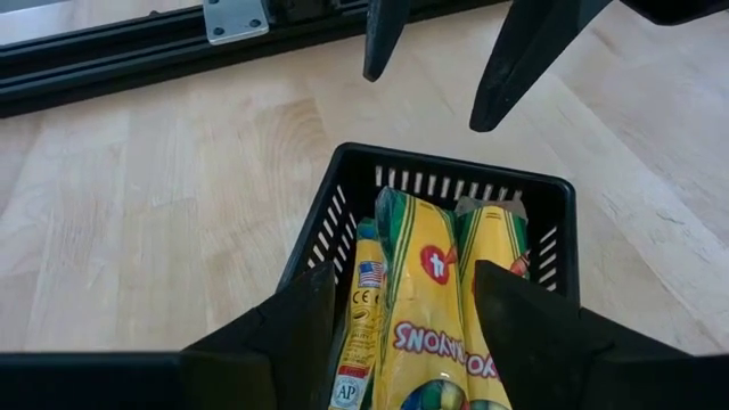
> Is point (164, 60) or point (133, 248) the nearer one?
point (133, 248)
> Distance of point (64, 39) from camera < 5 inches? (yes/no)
no
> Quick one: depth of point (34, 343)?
7.2 inches
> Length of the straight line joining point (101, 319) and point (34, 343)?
1.3 inches
